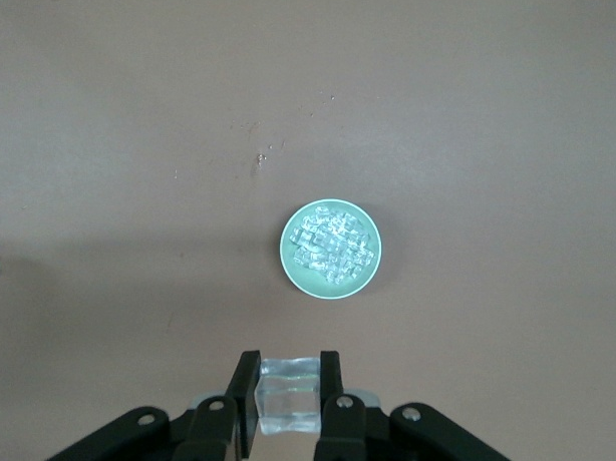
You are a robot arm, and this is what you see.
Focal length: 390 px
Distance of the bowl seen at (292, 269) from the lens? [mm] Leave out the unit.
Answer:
543
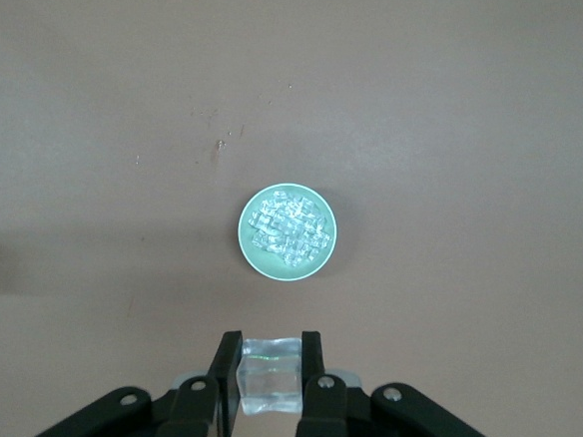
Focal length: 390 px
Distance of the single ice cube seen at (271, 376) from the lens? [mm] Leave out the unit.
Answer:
143
